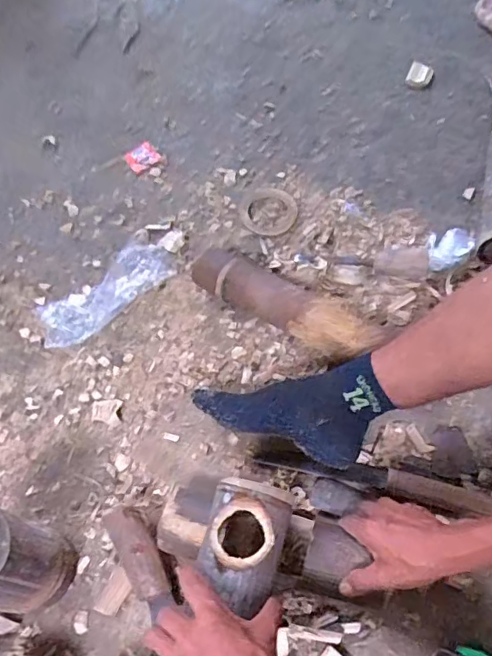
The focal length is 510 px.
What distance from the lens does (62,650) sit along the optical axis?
0.58m

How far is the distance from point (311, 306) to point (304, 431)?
0.600 ft

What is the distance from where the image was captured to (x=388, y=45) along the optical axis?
3.464 feet

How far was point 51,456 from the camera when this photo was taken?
0.70 metres

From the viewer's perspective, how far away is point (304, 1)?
1.12 meters

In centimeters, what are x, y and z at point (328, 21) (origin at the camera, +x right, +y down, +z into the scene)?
(16.9, -59.2, 107.1)

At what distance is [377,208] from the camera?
870 millimetres

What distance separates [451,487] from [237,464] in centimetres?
27.6

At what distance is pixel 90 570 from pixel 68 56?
94.4cm

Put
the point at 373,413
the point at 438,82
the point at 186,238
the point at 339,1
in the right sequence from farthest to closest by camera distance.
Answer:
the point at 339,1 → the point at 438,82 → the point at 186,238 → the point at 373,413

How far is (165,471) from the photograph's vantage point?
684 mm

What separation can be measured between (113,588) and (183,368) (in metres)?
0.30

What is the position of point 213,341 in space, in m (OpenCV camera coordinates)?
(-0.044, 0.023, 0.768)

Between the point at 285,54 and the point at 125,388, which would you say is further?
the point at 285,54

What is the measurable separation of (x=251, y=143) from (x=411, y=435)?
0.58 metres

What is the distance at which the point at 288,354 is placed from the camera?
0.74 m

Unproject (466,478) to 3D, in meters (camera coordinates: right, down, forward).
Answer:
(0.289, 0.198, 0.625)

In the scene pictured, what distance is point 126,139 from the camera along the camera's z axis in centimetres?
98.3

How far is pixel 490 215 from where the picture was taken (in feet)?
2.51

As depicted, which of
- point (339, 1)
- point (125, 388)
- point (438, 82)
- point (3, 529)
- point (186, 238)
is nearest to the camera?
point (3, 529)

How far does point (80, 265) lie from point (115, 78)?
395mm

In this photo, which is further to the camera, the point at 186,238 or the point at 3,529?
the point at 186,238

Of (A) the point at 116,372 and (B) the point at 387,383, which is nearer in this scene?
(B) the point at 387,383
